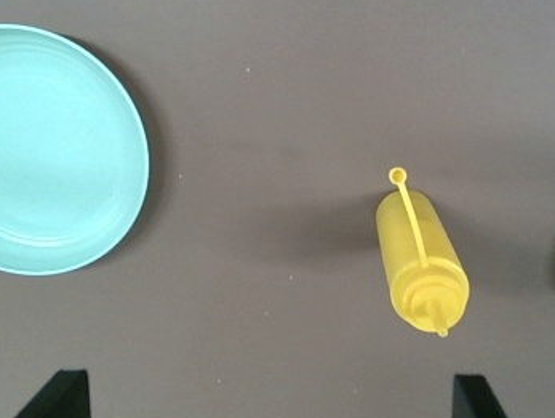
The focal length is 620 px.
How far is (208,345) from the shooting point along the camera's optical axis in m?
0.56

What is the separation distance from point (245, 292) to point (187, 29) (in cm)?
22.2

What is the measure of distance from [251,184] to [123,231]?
0.11 meters

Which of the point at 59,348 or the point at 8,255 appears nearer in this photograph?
the point at 8,255

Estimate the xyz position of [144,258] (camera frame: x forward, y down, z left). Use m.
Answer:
(0.534, 0.041, 0.111)

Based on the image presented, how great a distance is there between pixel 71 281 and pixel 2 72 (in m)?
0.18

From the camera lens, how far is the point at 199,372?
56.6 cm

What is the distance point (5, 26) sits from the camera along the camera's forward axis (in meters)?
0.45

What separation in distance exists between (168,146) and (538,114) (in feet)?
0.96

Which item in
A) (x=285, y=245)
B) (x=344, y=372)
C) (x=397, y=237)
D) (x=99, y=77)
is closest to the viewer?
(x=397, y=237)

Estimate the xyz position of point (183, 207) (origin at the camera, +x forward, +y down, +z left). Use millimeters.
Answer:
(516, -2, 77)

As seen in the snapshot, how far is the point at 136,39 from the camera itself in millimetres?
474

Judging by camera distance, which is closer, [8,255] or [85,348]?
[8,255]

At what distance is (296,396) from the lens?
0.57 metres

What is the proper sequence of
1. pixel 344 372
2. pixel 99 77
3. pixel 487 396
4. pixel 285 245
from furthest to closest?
1. pixel 344 372
2. pixel 285 245
3. pixel 99 77
4. pixel 487 396

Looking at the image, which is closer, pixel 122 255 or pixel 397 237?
pixel 397 237

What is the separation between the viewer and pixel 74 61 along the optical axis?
0.47m

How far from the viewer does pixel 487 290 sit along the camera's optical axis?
520mm

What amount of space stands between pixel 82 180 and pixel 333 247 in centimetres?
21.1

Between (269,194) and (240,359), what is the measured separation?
0.15 metres

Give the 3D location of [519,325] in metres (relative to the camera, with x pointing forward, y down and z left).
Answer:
(0.529, 0.101, -0.208)

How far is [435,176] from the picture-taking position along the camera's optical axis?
0.49 metres

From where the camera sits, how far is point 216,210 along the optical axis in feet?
1.69
